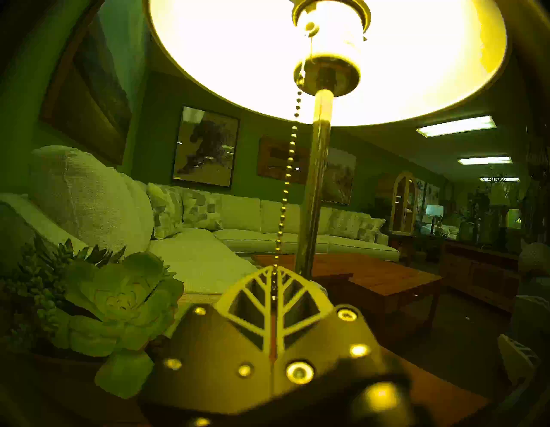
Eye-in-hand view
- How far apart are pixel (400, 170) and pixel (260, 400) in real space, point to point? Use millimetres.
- 5075 millimetres.
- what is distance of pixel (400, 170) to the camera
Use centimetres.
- 424.8 centimetres.
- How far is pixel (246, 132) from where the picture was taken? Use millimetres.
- 2734 millimetres.
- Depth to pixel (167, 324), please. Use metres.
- 0.186 metres.
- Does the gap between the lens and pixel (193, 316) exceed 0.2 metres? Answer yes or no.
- No.
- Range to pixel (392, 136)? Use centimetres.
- 356.2 centimetres.
